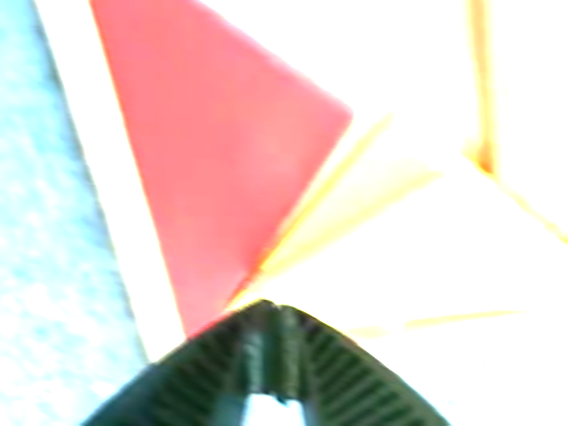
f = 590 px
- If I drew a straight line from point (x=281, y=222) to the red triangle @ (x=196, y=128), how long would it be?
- Approximately 2.7 centimetres
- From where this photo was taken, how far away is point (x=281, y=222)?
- Approximately 13.1 centimetres
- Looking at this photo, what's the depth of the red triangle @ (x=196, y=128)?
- Approximately 12.5 centimetres
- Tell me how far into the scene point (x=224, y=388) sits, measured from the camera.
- Approximately 9.9 centimetres
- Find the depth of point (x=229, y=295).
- Approximately 13.7 centimetres
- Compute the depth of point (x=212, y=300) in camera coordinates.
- Approximately 13.7 centimetres
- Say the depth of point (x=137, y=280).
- Approximately 13.8 centimetres
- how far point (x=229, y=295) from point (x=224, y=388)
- Approximately 3.9 centimetres
